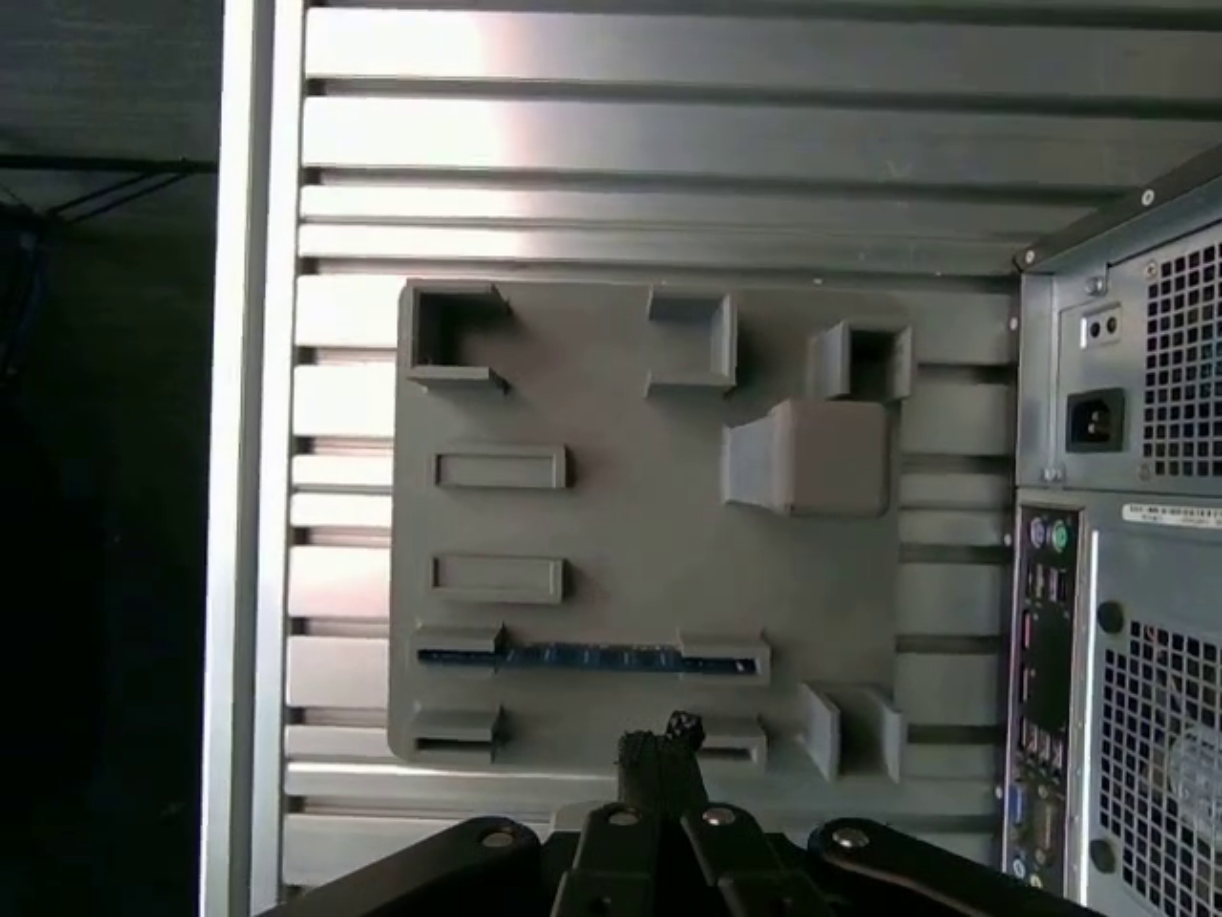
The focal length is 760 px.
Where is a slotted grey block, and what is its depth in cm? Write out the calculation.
Pixel: (812, 457)
Endpoints: (804, 515), (807, 400)
Apparent size = √((807 − 804)² + (515 − 400)²) = 115 px
Physical size ≈ 2.8 cm
Depth = focal length × physical size / apparent size = 760 × 2.8 / 115 = 18.5 cm
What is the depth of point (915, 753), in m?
0.33
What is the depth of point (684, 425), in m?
0.33
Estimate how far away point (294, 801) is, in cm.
33.5
